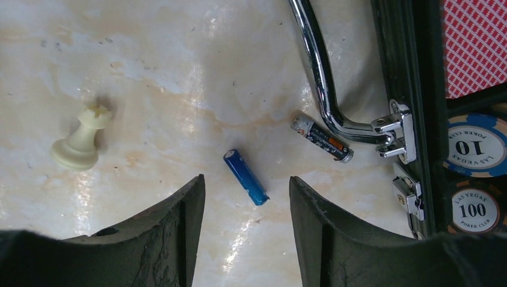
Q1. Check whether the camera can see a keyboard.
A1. No.

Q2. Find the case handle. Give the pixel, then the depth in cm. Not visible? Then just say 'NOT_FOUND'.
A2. (317, 78), 13.5 cm

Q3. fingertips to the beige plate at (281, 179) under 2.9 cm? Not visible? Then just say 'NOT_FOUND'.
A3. NOT_FOUND

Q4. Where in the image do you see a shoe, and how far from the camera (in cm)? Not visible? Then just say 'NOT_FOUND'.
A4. NOT_FOUND

